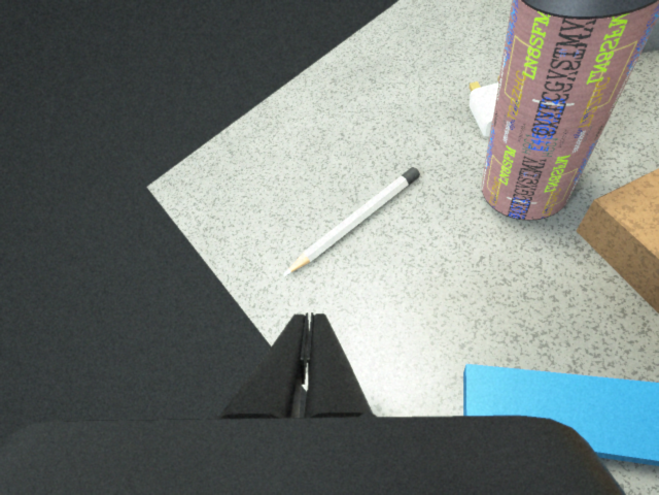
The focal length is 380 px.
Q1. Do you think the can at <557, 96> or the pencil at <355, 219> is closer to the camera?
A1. the can

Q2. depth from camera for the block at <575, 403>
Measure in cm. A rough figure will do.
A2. roughly 17 cm

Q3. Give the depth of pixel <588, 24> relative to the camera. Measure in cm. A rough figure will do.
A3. roughly 14 cm

